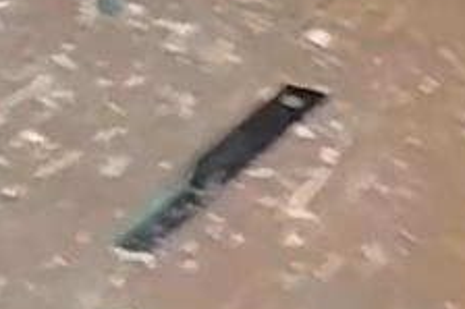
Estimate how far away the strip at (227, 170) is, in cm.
46.5
